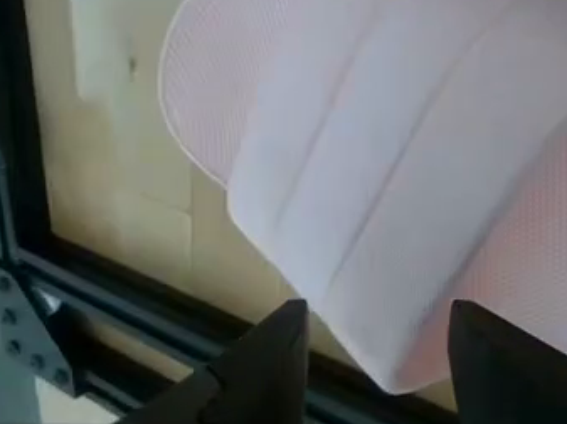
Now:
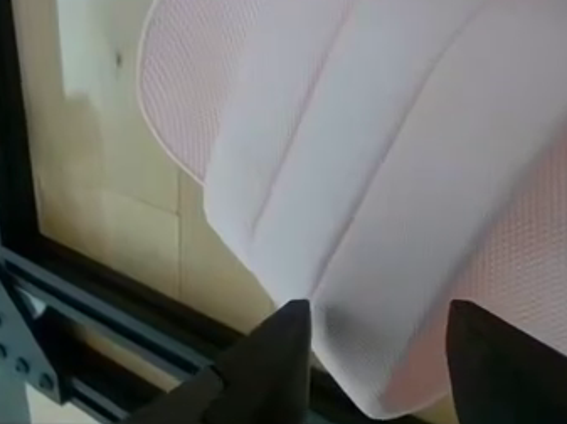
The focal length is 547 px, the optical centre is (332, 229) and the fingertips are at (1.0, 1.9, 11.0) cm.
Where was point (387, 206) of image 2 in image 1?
[402, 199]
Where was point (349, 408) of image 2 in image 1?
[359, 389]
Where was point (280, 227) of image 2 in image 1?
[302, 222]
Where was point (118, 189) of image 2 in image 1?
[131, 189]
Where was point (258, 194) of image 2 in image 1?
[281, 194]
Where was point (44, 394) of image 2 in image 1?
[58, 388]
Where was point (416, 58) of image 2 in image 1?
[426, 68]
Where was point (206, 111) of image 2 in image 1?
[223, 115]
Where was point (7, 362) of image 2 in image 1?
[21, 358]
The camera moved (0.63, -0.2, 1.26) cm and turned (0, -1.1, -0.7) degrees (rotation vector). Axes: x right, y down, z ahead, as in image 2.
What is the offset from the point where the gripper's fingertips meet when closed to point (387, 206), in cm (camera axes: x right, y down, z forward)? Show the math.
Match in image 1: (402, 199)
Lens distortion: small
Without the rotation = (402, 199) rotated by (0, 1.1, 0.7) degrees = (413, 200)
Shift in x = 413 - 387 = 26 px
Pixels from centre = 413 - 332 = 81 px
Depth = (focal length * move right - pixels from centre * move ahead) / shift = (547 * 0.63 - 81 * 1.26) / 26 = (344.61 - 102.06) / 26 = 242.55 / 26 = 9.3 cm
Right of the camera = (x - centre x) * depth / focal length = (387 - 332) * 9.3 / 547 = 0.9 cm
Down from the camera = (y - centre y) * depth / focal length = (206 - 229) * 9.3 / 547 = -0.4 cm
From the fingertips = (right, down, depth) - fingertips = (0.9, -0.4, 9.3) - (1.0, 1.9, 11.0) = (-0.1, -2.3, -1.7) cm
Is that point where the fingertips would close? no
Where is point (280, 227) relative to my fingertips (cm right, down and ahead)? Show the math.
Match in image 1: (302, 222)
Lens distortion: small
Without the rotation = (302, 222) rotated by (0, 1.1, 0.7) degrees = (313, 222)
Shift in x = 313 - 280 = 33 px
Pixels from centre = 313 - 332 = -19 px
Depth = (focal length * move right - pixels from centre * move ahead) / shift = (547 * 0.63 - (-19) * 1.26) / 33 = (344.61 - (-23.94)) / 33 = 368.55 / 33 = 11.2 cm
Right of the camera = (x - centre x) * depth / focal length = (280 - 332) * 11.2 / 547 = -1.1 cm
Down from the camera = (y - centre y) * depth / focal length = (227 - 229) * 11.2 / 547 = 0.0 cm
From the fingertips = (right, down, depth) - fingertips = (-1.1, 0.0, 11.2) - (1.0, 1.9, 11.0) = (-2.1, -1.9, 0.2) cm
Is that point where the fingertips would close? maybe
